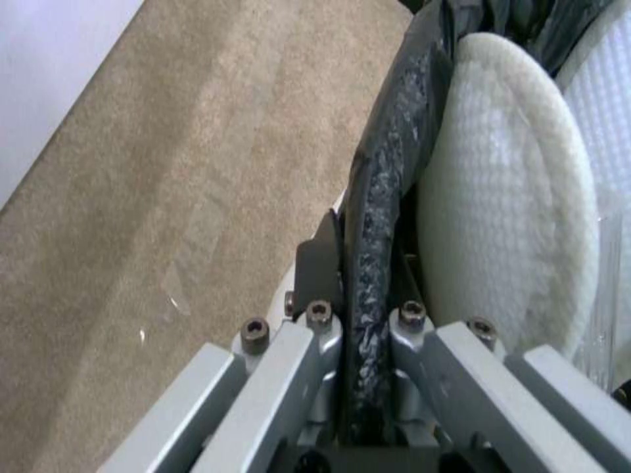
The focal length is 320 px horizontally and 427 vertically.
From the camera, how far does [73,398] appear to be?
1.218 ft

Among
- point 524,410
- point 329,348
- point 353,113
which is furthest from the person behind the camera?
point 353,113

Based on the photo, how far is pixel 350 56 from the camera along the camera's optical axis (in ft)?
2.501

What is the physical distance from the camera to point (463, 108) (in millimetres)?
135

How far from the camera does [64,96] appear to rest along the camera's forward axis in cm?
42.6

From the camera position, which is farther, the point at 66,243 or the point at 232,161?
the point at 232,161

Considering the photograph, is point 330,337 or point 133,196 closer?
point 330,337

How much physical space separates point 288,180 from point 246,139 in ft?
0.304

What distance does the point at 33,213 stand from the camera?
40.6 centimetres

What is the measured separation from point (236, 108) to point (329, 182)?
0.200 meters

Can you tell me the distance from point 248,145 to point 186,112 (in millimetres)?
109

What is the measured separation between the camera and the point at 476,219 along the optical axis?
0.136m

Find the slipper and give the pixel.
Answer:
[513, 217]

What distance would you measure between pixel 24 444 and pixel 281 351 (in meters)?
0.425

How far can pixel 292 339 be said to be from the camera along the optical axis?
0.085 m

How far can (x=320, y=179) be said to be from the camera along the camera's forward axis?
617 millimetres

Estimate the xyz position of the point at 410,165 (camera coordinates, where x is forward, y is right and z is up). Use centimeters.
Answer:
(11.7, 3.5, 1.9)

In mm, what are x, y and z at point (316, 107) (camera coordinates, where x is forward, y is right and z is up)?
(667, 6, 201)
